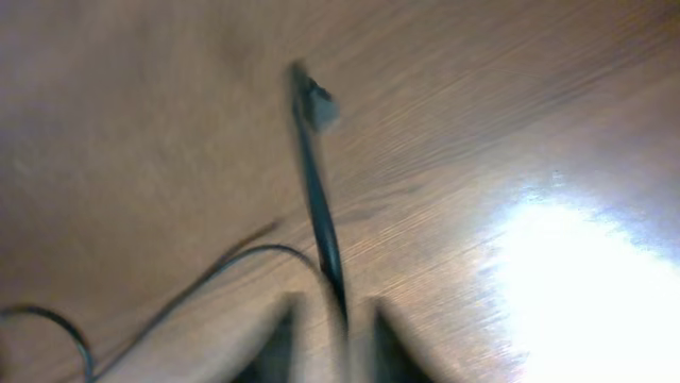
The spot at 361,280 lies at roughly 346 millimeters from the camera.
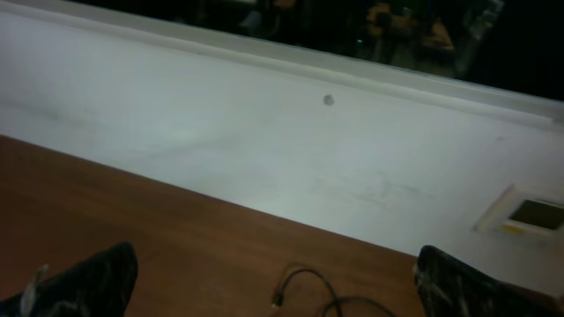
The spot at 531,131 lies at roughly 434 millimeters from the camera.
